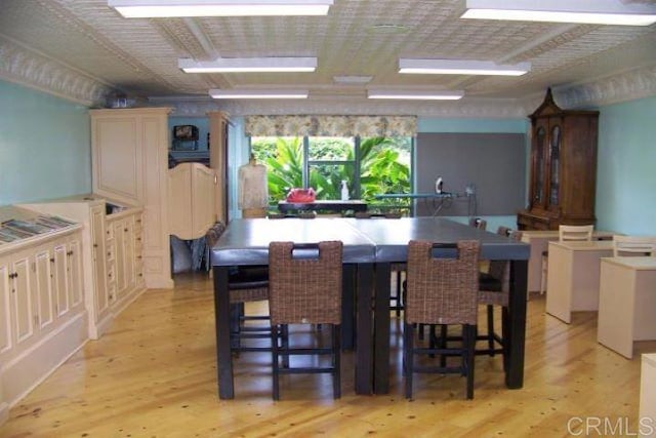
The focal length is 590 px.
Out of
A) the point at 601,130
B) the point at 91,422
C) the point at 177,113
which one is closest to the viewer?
the point at 91,422

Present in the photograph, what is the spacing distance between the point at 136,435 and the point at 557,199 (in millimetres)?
5931

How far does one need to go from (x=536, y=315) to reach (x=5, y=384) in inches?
188

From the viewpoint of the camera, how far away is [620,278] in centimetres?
478

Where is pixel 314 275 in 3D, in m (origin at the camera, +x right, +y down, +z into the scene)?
(-0.09, 0.36, 3.73)

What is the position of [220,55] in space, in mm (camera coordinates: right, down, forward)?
(-1037, -1578, 5699)

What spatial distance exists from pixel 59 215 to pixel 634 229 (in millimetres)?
6037

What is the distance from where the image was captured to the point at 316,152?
9.59m

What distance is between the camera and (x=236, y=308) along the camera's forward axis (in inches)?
189

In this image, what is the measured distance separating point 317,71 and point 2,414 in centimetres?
467

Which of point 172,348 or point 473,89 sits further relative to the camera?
point 473,89

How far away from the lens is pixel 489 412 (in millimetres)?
3693

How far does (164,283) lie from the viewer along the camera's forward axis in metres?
7.46

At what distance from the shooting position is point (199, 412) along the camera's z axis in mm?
3697

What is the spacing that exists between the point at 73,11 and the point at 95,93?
3260 millimetres

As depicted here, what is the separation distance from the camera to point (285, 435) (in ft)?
11.1

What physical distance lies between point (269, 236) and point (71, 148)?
3.19m

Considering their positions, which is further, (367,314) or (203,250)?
(203,250)

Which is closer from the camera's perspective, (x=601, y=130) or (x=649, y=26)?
(x=649, y=26)

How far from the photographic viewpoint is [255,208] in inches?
335

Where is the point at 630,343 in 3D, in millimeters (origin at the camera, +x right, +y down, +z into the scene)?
(2384, 976, 4633)

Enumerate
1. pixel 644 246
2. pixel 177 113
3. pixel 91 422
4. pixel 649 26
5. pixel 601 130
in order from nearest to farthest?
pixel 91 422
pixel 649 26
pixel 644 246
pixel 601 130
pixel 177 113

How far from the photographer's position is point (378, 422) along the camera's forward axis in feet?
11.7
